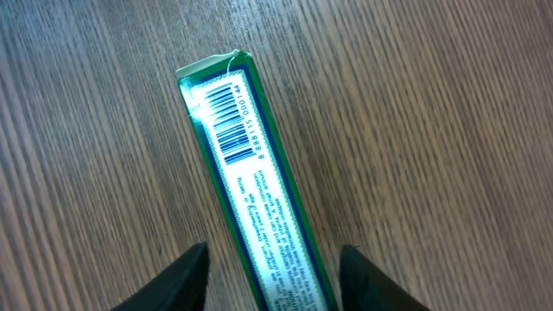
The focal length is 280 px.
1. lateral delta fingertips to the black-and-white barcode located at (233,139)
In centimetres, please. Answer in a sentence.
Centering the tool tip on the black-and-white barcode located at (233,139) calls for a sideways translation of 1.2 cm to the left.
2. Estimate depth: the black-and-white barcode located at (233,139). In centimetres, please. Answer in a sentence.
The depth of the black-and-white barcode located at (233,139) is 8.2 cm.
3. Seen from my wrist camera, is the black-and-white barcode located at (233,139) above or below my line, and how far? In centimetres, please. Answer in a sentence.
In the wrist camera image, the vertical offset of the black-and-white barcode located at (233,139) from the gripper's pointing line is 4.1 cm up.
